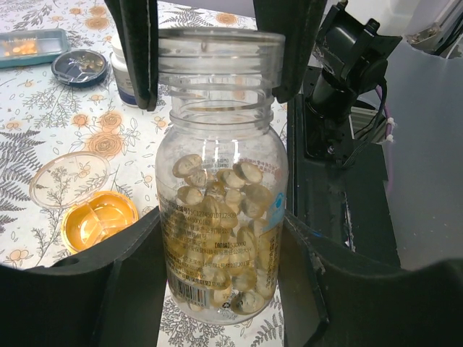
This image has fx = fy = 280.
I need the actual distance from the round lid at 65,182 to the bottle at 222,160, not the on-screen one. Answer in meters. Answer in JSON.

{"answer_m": 0.297}

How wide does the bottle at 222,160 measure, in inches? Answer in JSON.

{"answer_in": 1.9}

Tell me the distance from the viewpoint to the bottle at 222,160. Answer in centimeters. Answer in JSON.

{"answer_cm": 9.0}

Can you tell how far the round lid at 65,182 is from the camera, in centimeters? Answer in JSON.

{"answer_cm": 32.4}

